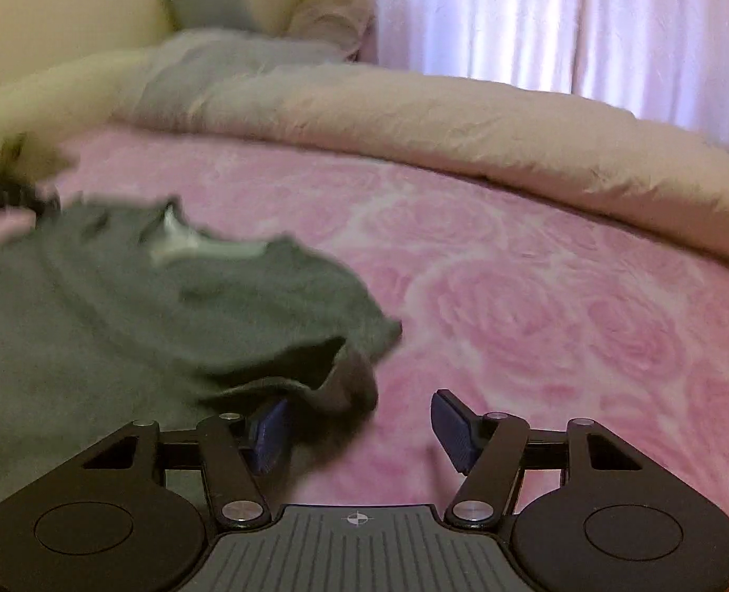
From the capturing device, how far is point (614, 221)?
0.40 meters

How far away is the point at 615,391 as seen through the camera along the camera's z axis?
0.613 feet

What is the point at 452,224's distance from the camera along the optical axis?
0.37 meters

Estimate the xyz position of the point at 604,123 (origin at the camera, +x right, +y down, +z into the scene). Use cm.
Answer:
(36.3, -25.8, 45.9)

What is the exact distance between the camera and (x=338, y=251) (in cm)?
32.0

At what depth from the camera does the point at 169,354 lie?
6.89 inches

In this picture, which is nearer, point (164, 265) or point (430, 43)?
point (164, 265)

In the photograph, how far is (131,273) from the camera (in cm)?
26.6

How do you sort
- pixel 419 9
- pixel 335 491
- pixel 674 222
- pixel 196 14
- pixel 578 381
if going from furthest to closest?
pixel 419 9, pixel 196 14, pixel 674 222, pixel 578 381, pixel 335 491

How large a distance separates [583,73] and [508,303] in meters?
1.36

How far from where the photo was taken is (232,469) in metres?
0.07

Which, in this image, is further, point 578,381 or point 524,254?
point 524,254

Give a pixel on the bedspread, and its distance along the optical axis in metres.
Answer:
(543, 307), 0.256 metres

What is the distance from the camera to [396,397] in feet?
0.61

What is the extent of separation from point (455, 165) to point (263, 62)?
670mm

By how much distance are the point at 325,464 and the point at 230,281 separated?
0.15 m

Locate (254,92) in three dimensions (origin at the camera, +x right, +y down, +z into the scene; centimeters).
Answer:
(-20.5, -38.7, 64.4)

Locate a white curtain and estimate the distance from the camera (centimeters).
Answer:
(543,8), 103.2 centimeters

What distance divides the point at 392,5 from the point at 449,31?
0.28 m
